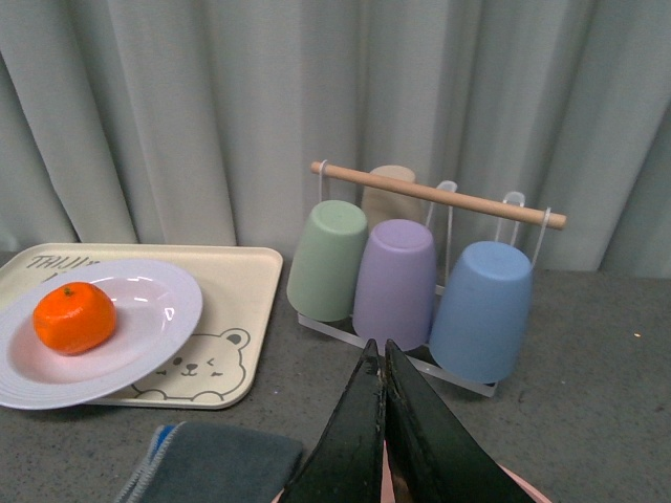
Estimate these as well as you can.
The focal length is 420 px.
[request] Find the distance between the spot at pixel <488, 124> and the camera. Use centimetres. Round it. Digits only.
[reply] 52
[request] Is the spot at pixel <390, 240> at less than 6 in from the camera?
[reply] No
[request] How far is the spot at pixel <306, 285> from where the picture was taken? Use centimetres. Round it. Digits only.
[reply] 41
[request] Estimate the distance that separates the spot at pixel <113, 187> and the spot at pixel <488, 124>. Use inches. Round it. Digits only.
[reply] 20
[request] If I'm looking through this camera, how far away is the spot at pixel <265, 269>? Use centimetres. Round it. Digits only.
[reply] 59
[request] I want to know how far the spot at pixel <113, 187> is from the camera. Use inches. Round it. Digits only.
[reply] 22
